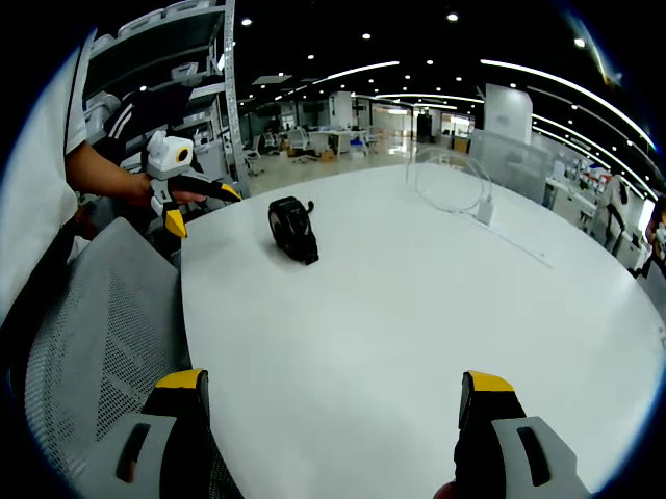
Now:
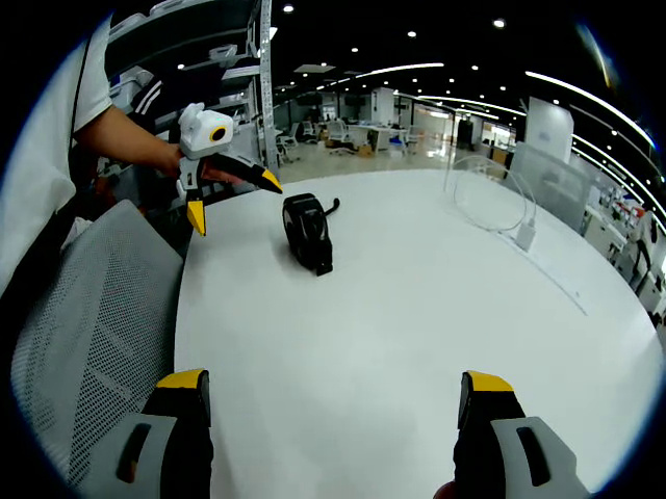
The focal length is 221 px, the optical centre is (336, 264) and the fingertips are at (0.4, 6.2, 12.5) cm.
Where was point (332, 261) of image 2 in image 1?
[318, 252]
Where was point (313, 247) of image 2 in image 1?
[301, 241]
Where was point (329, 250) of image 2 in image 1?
[314, 242]
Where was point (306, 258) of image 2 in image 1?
[295, 250]
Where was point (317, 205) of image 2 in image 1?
[300, 205]
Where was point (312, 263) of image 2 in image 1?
[301, 255]
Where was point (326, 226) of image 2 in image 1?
[309, 222]
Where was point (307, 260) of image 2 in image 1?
[296, 252]
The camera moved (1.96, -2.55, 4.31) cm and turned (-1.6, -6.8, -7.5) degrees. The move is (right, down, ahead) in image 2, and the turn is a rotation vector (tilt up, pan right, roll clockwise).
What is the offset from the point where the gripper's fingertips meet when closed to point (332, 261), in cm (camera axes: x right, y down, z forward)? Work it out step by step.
In image 1: (318, 252)
Lens distortion: small
Corrected for the turn = (318, 252) rotated by (1.6, 6.8, 7.5) degrees = (346, 245)
Disparity in y = 245 - 261 = -16 px
Pixels from centre = 245 - 264 = -19 px
Depth = (focal length · move down - pixels from centre · move ahead) / disparity = (221 · (-2.55) - (-19) · 4.31) / (-16) = (-563.55 - (-81.89)) / (-16) = -481.66 / (-16) = 30.1 cm
Right of the camera = (x - centre x) · depth / focal length = (332 - 336) · 30.1 / 221 = -0.5 cm
Down from the camera = (y - centre y) · depth / focal length = (261 - 264) · 30.1 / 221 = -0.4 cm
From the fingertips = (right, down, depth) - fingertips = (-0.5, -0.4, 30.1) - (0.4, 6.2, 12.5) = (-0.9, -6.6, 17.6) cm
Would the fingertips close on that exact spot? no
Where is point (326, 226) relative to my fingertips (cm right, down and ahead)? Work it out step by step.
In image 1: (309, 222)
Lens distortion: small
Corrected for the turn = (309, 222) rotated by (1.6, 6.8, 7.5) degrees = (341, 214)
Disparity in x = 341 - 326 = 15 px
Pixels from centre = 341 - 336 = 5 px
Depth = (focal length · move right - pixels from centre · move ahead) / disparity = (221 · 1.96 - 5 · 4.31) / 15 = (433.16 - 21.55) / 15 = 411.61 / 15 = 27.4 cm
Right of the camera = (x - centre x) · depth / focal length = (326 - 336) · 27.4 / 221 = -1.2 cm
Down from the camera = (y - centre y) · depth / focal length = (226 - 264) · 27.4 / 221 = -4.7 cm
From the fingertips = (right, down, depth) - fingertips = (-1.2, -4.7, 27.4) - (0.4, 6.2, 12.5) = (-1.6, -10.9, 14.9) cm
Would the fingertips close on that exact spot? no
